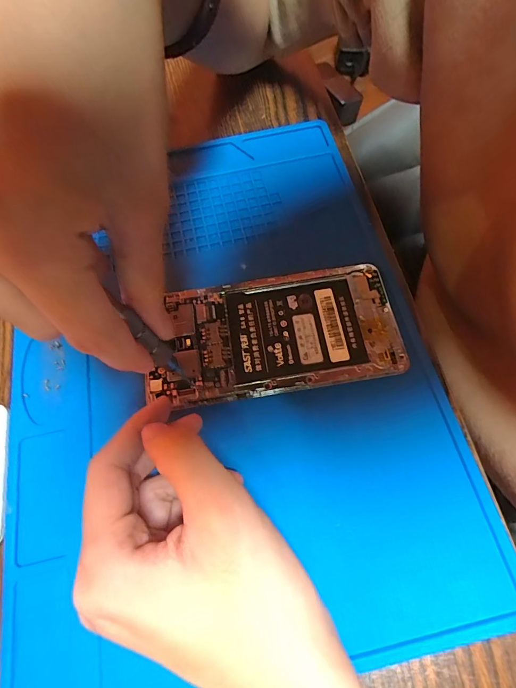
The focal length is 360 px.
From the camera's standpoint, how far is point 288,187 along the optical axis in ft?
0.826

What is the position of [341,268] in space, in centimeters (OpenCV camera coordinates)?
(5.0, -4.6, 21.7)

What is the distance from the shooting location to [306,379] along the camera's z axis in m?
0.191

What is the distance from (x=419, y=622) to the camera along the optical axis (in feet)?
0.511

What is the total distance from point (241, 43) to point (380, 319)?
19.3 cm

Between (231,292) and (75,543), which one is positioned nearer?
(75,543)

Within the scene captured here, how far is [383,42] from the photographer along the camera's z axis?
20.5cm

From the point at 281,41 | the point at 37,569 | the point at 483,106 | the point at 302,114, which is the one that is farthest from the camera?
the point at 302,114

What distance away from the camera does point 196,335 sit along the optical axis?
20.2 centimetres

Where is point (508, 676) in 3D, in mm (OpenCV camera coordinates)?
(103, 137, 148)

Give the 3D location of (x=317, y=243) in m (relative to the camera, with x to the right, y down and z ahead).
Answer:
(0.038, -0.064, 0.230)

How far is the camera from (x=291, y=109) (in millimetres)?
283

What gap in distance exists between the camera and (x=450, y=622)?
0.507 feet

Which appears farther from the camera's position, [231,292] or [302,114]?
[302,114]

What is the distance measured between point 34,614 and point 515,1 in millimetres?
359

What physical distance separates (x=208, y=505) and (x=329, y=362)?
0.104m

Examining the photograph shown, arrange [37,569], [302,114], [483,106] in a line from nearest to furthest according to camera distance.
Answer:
1. [37,569]
2. [483,106]
3. [302,114]

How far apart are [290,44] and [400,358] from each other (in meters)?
0.236

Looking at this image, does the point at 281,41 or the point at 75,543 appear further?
the point at 281,41

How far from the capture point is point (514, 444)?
217 mm

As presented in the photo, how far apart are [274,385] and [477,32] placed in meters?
0.208

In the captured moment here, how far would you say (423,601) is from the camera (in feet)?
0.527

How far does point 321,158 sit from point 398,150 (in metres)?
0.326
